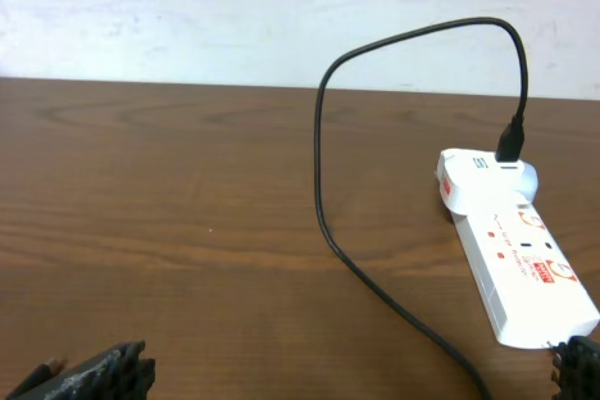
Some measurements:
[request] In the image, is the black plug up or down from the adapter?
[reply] Up
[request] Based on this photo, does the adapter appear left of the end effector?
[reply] No
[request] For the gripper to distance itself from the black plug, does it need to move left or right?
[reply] Left
